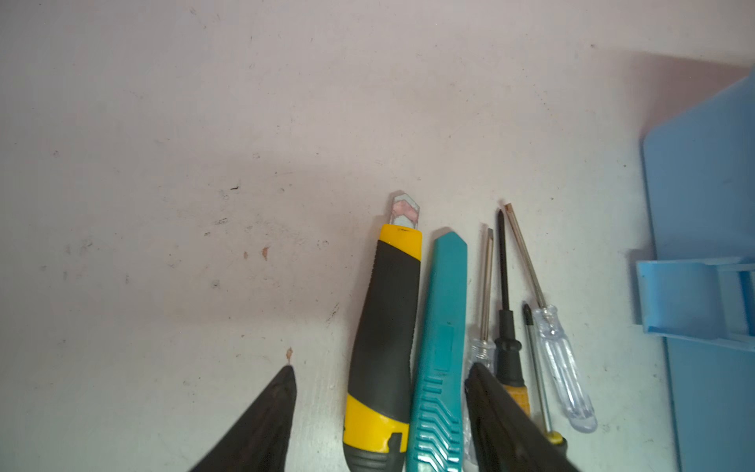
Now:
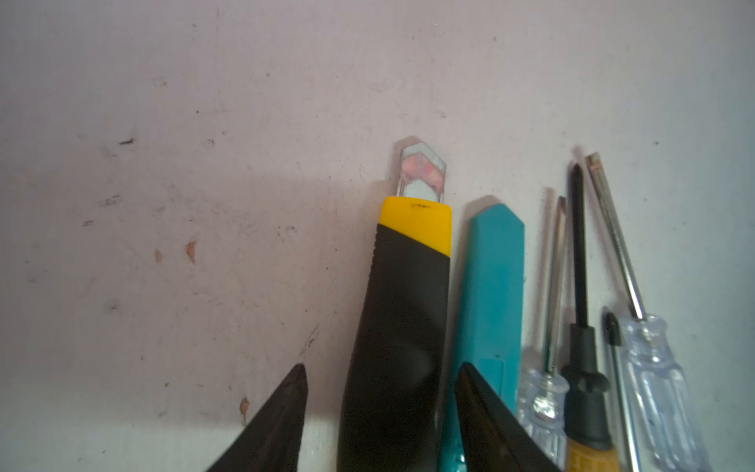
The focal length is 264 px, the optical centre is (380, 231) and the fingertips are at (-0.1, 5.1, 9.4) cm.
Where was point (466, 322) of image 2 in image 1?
[430, 304]
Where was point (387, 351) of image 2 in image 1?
[381, 317]
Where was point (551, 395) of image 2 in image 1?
[485, 351]
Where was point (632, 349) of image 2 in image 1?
[539, 326]
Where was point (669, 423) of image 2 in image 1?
[565, 376]
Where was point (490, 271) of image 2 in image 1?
[446, 273]
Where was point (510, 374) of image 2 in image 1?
[458, 336]
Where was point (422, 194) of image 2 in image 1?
[404, 223]
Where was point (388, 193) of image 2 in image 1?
[384, 222]
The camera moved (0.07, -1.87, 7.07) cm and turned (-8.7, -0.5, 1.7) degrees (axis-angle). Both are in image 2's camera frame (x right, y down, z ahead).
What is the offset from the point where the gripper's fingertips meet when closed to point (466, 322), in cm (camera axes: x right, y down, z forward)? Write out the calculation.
Match in image 1: (430, 304)
Lens distortion: small
Corrected for the turn = (430, 304) rotated by (8.7, 0.5, -1.7) degrees = (432, 261)
Parallax in y = 261 - 322 = -61 px
Pixels from centre = 261 - 231 = 30 px
Depth = (focal length * move down - pixels from centre * move ahead) / parallax = (264 * (-1.87) - 30 * 7.07) / (-61) = (-493.68 - 212.1) / (-61) = -705.78 / (-61) = 11.6 cm
Right of the camera ~ 3.8 cm
Down from the camera ~ 3.7 cm
Offset = (right, down, depth) - fingertips = (3.8, 3.7, 11.6) - (-0.1, 5.1, 9.4) = (3.9, -1.4, 2.2) cm
Between the fingers? no
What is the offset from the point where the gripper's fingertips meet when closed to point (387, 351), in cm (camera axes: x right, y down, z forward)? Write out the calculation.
Match in image 1: (381, 317)
Lens distortion: small
Corrected for the turn = (381, 317) rotated by (8.7, 0.5, -1.7) degrees = (385, 274)
Parallax in y = 274 - 351 = -77 px
Pixels from centre = 274 - 231 = 43 px
Depth = (focal length * move down - pixels from centre * move ahead) / parallax = (264 * (-1.87) - 43 * 7.07) / (-77) = (-493.68 - 304.01) / (-77) = -797.69 / (-77) = 10.4 cm
Right of the camera ~ 0.3 cm
Down from the camera ~ 4.4 cm
Offset = (right, down, depth) - fingertips = (0.3, 4.4, 10.4) - (-0.1, 5.1, 9.4) = (0.4, -0.7, 1.0) cm
Between the fingers? maybe
